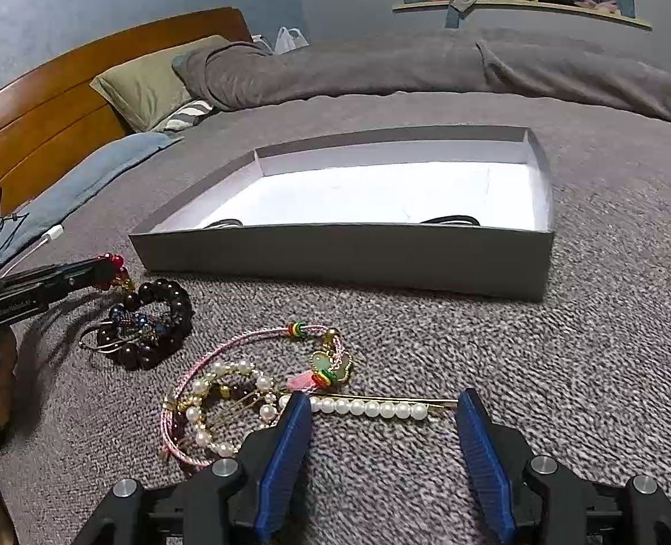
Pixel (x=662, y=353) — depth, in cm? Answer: Estimated at 10 cm.
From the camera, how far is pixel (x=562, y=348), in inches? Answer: That's 5 in.
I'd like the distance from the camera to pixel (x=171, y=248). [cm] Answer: Looks like 23 cm.
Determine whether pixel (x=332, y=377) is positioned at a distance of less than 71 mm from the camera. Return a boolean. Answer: false
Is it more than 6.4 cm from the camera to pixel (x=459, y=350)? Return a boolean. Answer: true
